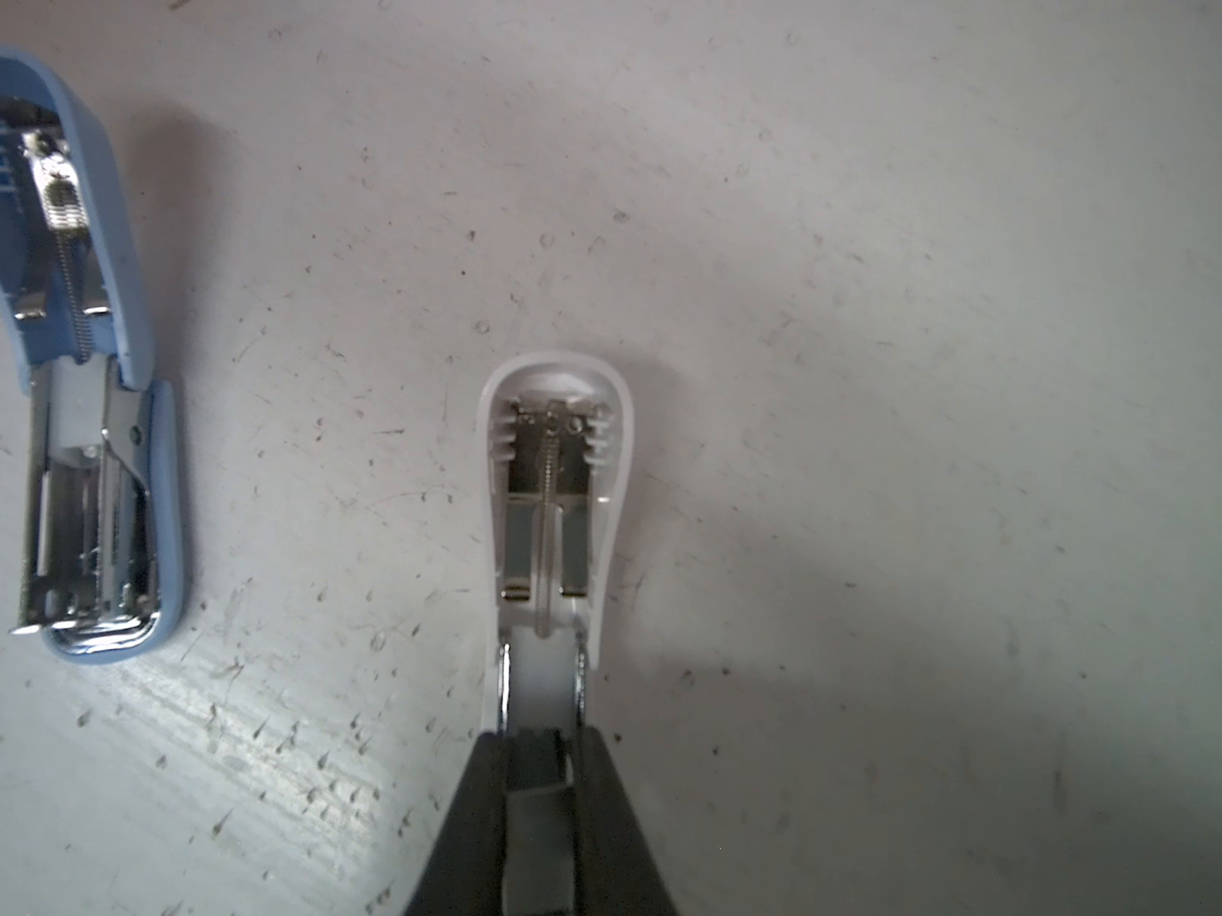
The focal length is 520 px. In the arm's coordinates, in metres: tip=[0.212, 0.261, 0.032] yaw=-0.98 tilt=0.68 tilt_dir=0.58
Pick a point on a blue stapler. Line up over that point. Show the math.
Blue stapler: at (17, 152)
Spot straight below the gripper: (533, 754)
Gap right in the picture ≈ -0.104 m
Gap up in the picture ≈ 0.108 m
Picture right, in the arm's axes = (cos(yaw), sin(yaw)) = (cos(-0.98), sin(-0.98)) = (0.557, -0.830)
Picture up, in the arm's axes = (-sin(yaw), cos(yaw)) = (0.830, 0.557)
Move = gap right × picture right + gap up × picture up = -0.104 × (0.557, -0.830) + 0.108 × (0.830, 0.557) = (0.032, 0.146) m
Target = tip + move = (0.212, 0.261) + (0.032, 0.146) = (0.244, 0.407) m
Distance to move = √(0.032² + 0.146²) = 0.149 m
Already lined up (within 0.02 m)? 0.149 ≥ 0.02, so no
